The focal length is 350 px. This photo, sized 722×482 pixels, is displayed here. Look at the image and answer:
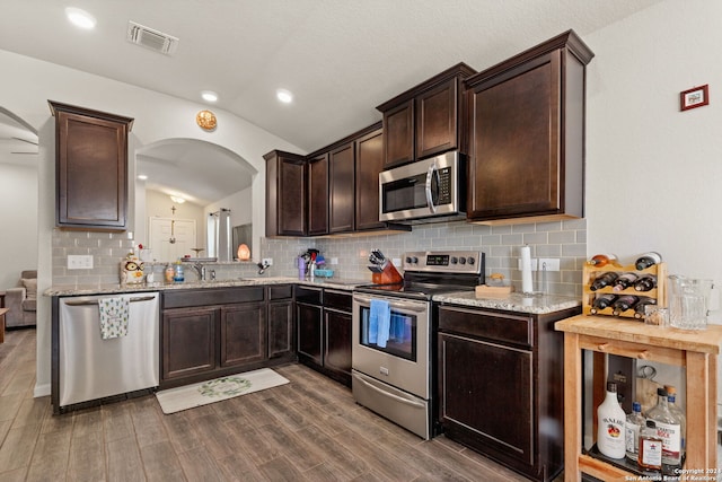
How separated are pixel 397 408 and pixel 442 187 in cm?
157

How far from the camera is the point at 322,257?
447 cm

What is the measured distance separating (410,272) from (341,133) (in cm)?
184

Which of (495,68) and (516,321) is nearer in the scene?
(516,321)

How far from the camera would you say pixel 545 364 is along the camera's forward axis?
1800mm

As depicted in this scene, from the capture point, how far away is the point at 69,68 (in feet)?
10.3

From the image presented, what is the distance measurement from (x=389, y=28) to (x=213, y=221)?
7.33 m

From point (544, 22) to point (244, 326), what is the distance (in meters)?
3.43

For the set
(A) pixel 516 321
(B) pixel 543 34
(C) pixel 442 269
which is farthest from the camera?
(C) pixel 442 269

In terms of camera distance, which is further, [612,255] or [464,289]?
[464,289]

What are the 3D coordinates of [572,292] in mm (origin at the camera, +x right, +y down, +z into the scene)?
(1345, 330, 2201)

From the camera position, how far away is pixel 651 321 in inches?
65.2

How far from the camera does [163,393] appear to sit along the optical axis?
2992 mm

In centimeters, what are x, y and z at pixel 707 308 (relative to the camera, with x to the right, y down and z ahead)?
(163, 32, 163)

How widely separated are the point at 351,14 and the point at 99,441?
10.7 feet

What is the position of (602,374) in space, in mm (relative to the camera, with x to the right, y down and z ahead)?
(1417, 780, 2027)

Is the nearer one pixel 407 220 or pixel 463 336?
pixel 463 336

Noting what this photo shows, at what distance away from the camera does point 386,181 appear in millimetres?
2932

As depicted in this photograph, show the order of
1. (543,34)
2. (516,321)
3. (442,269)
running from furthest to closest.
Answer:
(442,269) → (543,34) → (516,321)

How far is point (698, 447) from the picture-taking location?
1.37 meters

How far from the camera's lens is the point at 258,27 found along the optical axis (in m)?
2.62

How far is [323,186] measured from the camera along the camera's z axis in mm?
3992

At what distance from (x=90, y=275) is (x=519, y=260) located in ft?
12.1
